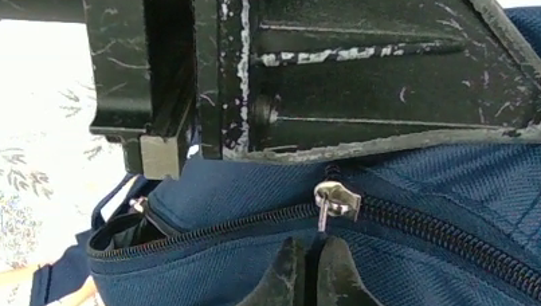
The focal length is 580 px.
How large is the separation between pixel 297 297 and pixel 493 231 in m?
0.06

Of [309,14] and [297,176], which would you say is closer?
[309,14]

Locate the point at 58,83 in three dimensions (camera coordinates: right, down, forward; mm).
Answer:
(-205, -67, 582)

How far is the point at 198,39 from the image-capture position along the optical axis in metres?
0.11

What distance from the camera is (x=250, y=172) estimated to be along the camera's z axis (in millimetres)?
178

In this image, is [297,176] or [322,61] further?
[297,176]

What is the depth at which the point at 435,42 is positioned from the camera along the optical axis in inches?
5.01

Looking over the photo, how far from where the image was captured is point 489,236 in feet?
0.46

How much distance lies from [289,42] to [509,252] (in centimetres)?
7.4

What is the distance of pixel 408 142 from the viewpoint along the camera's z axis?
0.14 metres

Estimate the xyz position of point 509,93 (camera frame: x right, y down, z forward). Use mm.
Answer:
(56, -14, 133)

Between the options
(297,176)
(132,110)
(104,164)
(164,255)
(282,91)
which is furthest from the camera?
(104,164)

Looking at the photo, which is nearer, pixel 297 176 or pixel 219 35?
pixel 219 35

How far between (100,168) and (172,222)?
0.37 m

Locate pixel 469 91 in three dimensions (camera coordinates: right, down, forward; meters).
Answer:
(0.046, -0.014, 0.133)

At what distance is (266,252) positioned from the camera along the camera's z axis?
16.8 centimetres

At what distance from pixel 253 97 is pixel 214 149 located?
0.046ft

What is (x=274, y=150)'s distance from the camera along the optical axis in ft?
0.43

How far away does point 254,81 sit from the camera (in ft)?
0.41

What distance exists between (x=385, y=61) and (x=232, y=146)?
1.54 inches

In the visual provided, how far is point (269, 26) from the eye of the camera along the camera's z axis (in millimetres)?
125

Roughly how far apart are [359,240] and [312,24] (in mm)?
60

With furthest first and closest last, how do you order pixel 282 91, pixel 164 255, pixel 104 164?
pixel 104 164, pixel 164 255, pixel 282 91
